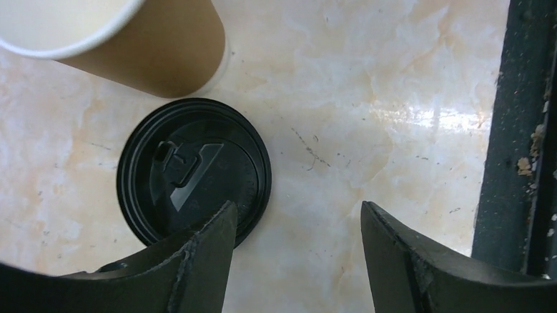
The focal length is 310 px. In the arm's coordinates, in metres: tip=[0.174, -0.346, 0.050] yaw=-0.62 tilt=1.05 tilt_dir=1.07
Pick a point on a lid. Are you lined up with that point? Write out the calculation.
Lid: pixel (192, 172)
Going straight down, the gripper lands at: (308, 213)
Offset right in the picture: about -0.071 m
Offset up in the picture: about 0.025 m
Picture right, in the arm's axes = (cos(yaw), sin(yaw)) = (cos(-0.62), sin(-0.62)) = (0.814, -0.581)
Picture up, in the arm's axes = (-sin(yaw), cos(yaw)) = (0.581, 0.814)
Move = offset right * picture right + offset up * picture up = -0.071 * (0.814, -0.581) + 0.025 * (0.581, 0.814) = (-0.043, 0.062) m
Target = tip + move = (0.174, -0.346) + (-0.043, 0.062) = (0.131, -0.284) m
Distance to move = sqrt((-0.043)^2 + 0.062^2) = 0.075 m
Lined up (within 0.02 m)? 0.075 >= 0.02, so no
